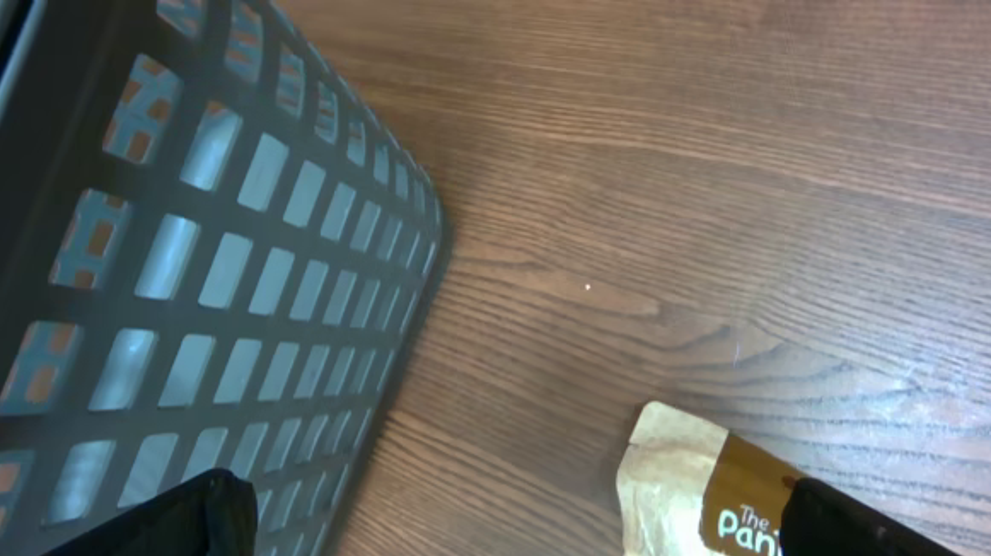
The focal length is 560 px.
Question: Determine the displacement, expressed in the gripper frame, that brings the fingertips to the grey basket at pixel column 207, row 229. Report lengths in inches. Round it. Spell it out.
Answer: Four inches left, then one inch up, then four inches forward

